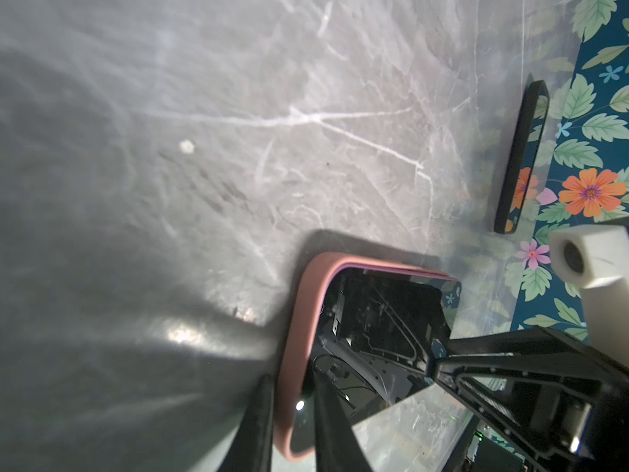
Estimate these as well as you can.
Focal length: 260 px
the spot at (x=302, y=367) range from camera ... 0.090m
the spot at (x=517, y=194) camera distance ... 0.313m
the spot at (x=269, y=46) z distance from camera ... 0.072m
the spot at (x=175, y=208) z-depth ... 0.062m
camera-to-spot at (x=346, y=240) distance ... 0.115m
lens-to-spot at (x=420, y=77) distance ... 0.133m
